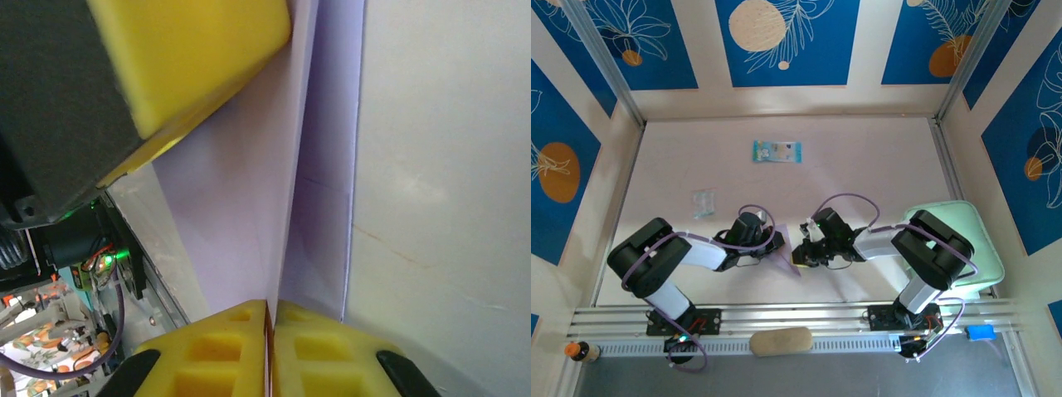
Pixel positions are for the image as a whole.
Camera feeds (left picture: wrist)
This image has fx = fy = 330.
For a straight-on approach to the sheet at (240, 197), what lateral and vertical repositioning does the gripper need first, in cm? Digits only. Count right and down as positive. [-1.0, -1.7]
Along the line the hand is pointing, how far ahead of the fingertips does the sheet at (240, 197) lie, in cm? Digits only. 4.1
